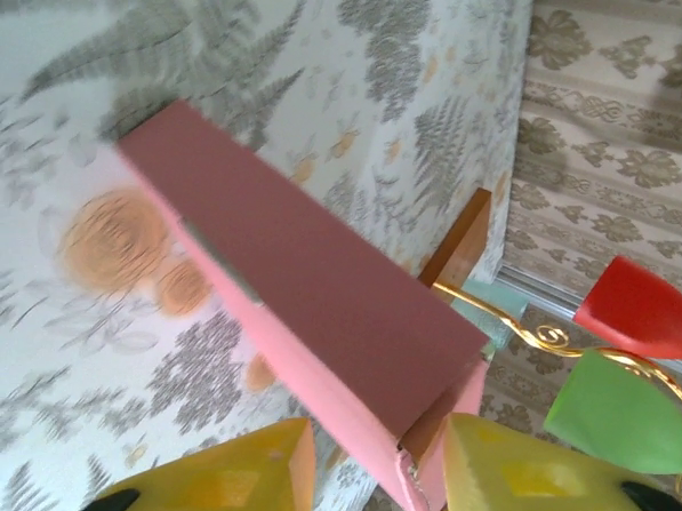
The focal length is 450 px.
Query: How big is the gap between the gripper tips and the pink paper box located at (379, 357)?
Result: Around 0.7 in to the pink paper box located at (379, 357).
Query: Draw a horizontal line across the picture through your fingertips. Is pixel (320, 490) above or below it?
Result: Pixel (320, 490) appears below the fingertips in the picture.
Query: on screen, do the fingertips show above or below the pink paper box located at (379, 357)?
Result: In the shot, the fingertips are below the pink paper box located at (379, 357).
